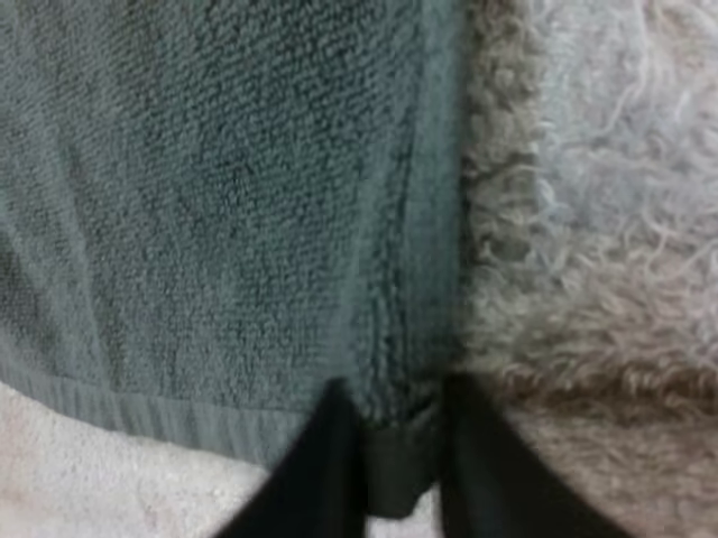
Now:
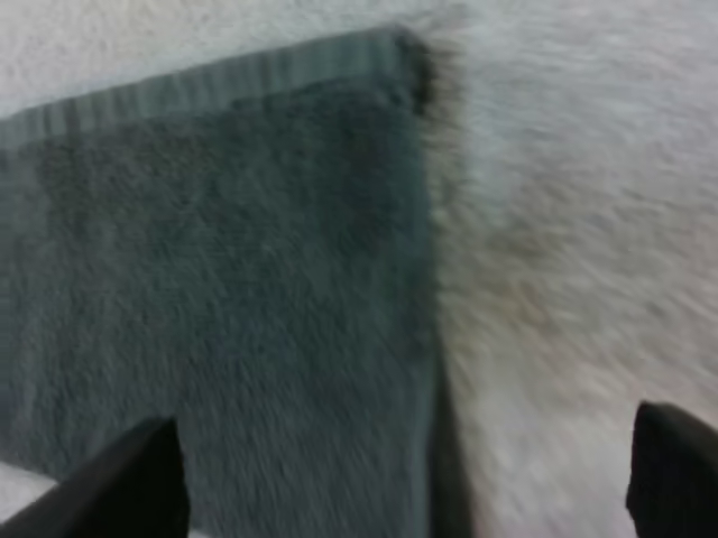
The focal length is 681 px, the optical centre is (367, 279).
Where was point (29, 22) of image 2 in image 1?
out of view
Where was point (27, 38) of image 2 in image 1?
out of view
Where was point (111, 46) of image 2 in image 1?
out of view
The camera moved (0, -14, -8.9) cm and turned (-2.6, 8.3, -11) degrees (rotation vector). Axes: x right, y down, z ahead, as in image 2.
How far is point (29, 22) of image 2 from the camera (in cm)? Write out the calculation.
In image 1: out of view, so can't triangulate
Depth by eye: about 26.2 cm
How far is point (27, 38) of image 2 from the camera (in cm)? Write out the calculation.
In image 1: out of view, so can't triangulate
Depth by eye: about 26.4 cm
